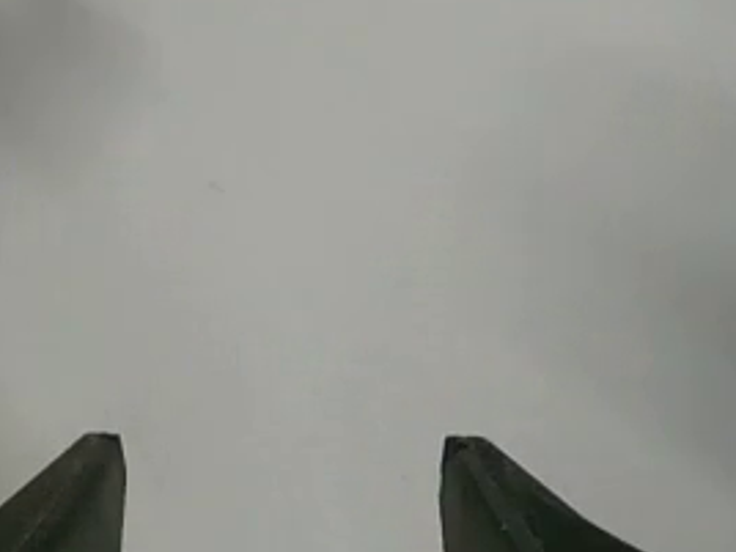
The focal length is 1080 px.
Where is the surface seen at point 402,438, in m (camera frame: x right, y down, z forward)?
(0.013, 0.063, 0.419)

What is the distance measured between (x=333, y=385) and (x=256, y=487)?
0.230 feet

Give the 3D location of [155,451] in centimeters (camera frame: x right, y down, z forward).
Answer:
(-10.6, 8.7, 53.0)

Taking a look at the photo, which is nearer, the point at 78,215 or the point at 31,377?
the point at 78,215

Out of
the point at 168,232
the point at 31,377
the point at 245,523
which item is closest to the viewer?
the point at 245,523

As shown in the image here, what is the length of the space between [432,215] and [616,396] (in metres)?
0.098

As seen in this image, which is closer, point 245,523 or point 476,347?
point 476,347

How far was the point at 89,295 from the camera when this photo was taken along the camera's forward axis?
56.5cm

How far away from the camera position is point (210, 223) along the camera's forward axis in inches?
19.50

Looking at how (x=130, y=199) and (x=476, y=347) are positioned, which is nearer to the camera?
(x=476, y=347)

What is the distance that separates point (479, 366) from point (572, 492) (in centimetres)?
5.6

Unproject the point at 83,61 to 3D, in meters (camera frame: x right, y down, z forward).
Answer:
(-0.150, -0.113, 0.563)

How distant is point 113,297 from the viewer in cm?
55.1

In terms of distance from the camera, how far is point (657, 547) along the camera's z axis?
1.141 ft

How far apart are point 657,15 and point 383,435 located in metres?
0.186

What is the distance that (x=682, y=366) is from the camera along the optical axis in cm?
34.0

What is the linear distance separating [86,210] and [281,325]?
0.526ft

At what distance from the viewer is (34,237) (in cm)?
60.2

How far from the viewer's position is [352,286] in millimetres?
435

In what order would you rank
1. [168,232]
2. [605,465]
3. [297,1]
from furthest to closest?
[168,232]
[297,1]
[605,465]

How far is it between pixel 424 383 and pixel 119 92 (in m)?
0.237

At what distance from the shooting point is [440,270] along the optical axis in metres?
0.404

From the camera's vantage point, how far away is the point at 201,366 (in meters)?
0.503
